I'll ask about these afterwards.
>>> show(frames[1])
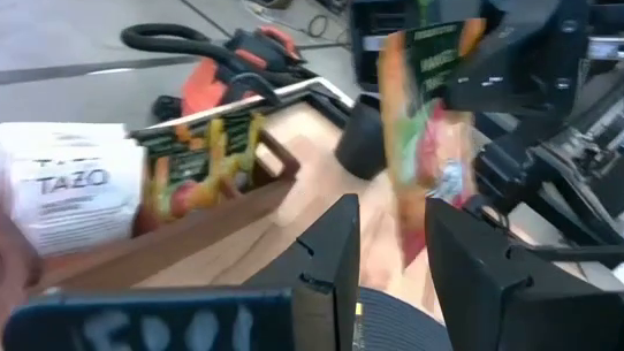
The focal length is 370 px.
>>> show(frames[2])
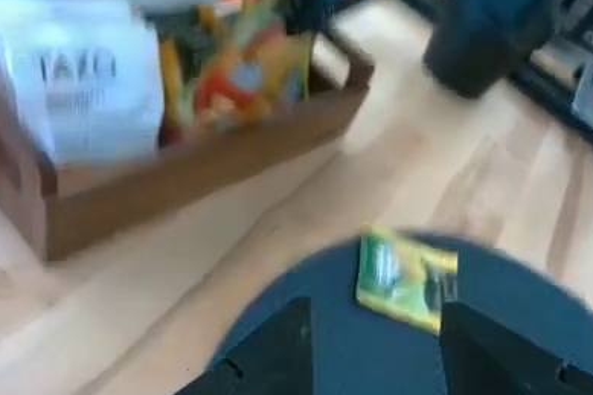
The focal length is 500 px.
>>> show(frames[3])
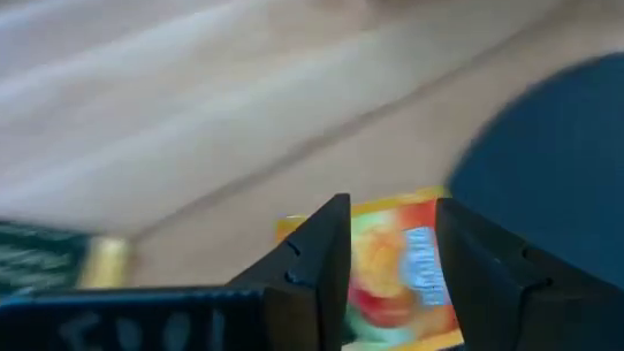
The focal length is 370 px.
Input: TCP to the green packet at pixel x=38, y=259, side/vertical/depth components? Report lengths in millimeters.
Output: left: 127 mm, down: 28 mm and forward: 13 mm
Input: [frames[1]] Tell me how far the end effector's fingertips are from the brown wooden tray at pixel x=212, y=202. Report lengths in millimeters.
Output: roughly 254 mm
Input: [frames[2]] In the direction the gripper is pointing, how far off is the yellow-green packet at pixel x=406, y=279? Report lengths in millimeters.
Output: roughly 196 mm
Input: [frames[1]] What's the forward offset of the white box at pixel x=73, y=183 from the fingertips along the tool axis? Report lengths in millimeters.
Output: roughly 97 mm
